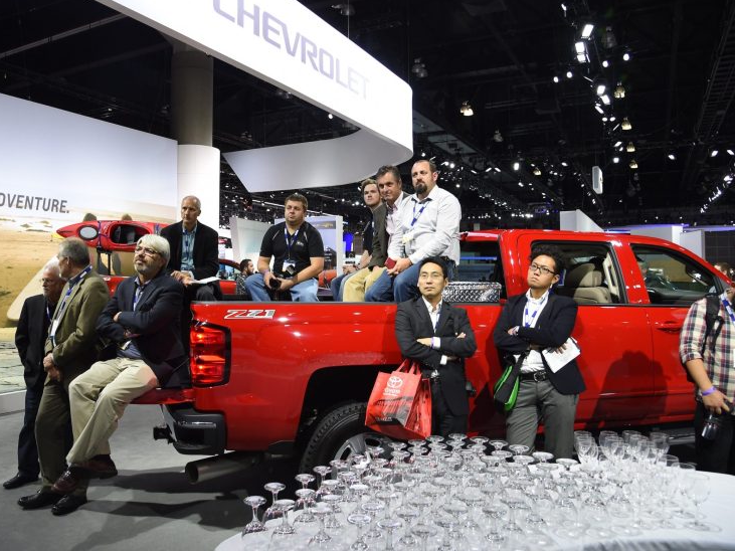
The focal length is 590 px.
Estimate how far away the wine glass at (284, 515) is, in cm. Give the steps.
Edge pixels: (283, 499), (283, 536)
Real size ≈ 9.5 cm
Apparent size = 536 − 499 = 37 px
Depth = focal length × real size / apparent size = 590 × 9.5 / 37 = 151.5 cm
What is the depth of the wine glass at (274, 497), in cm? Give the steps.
Edge pixels: (274, 481), (274, 518)
Real size ≈ 10.5 cm
Apparent size = 518 − 481 = 37 px
Depth = focal length × real size / apparent size = 590 × 10.5 / 37 = 167.4 cm
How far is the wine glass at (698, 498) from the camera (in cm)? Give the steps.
Edge pixels: (695, 471), (699, 528)
Real size ≈ 18.6 cm
Apparent size = √((699 − 695)² + (528 − 471)²) = 57 px
Depth = focal length × real size / apparent size = 590 × 18.6 / 57 = 192.5 cm
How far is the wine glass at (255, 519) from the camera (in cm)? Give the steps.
Edge pixels: (254, 495), (253, 534)
Real size ≈ 10.2 cm
Apparent size = √((254 − 253)² + (534 − 495)²) = 39 px
Depth = focal length × real size / apparent size = 590 × 10.2 / 39 = 154.3 cm
